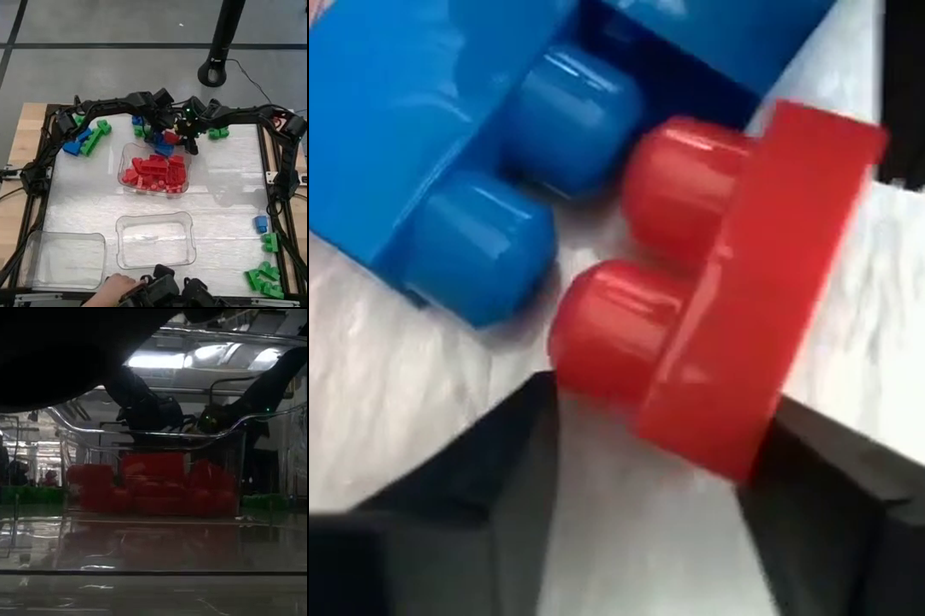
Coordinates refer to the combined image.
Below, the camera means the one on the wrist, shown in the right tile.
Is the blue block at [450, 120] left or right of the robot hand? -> Left
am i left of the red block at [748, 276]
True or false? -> True
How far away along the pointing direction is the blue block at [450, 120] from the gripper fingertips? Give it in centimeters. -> 0.7 centimeters
